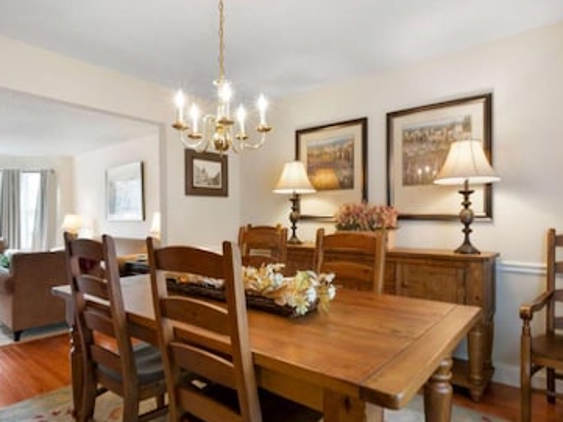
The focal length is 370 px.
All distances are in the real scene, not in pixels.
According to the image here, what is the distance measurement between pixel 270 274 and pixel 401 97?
2.14 m

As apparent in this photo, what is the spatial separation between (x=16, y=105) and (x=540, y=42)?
447 cm

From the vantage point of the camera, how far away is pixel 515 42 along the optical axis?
2627 millimetres

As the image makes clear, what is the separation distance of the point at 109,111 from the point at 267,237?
182cm

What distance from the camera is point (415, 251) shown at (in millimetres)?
2653

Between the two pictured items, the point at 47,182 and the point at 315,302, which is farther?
the point at 47,182

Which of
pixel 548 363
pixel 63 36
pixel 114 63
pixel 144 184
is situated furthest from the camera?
pixel 144 184

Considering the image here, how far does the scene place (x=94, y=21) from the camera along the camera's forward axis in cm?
227

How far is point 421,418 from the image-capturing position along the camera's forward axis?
218 centimetres

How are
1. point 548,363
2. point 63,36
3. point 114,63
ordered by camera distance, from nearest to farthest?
point 548,363 < point 63,36 < point 114,63

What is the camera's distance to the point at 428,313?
1.55m

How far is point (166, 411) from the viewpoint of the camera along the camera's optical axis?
1.68 meters

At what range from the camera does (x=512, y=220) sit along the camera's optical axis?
2668 millimetres

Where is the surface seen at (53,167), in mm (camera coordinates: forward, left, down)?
(6985, 4478, -849)

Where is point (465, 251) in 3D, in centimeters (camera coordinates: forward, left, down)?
(251, -117, 26)

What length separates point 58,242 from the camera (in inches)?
277

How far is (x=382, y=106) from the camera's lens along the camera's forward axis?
3194mm

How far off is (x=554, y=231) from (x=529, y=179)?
0.40 metres

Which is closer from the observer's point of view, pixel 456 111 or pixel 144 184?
pixel 456 111

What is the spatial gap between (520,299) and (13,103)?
4.66 meters

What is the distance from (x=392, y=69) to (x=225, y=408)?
287 cm

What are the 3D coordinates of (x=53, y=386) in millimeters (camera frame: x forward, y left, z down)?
(2447, 1569, 1206)
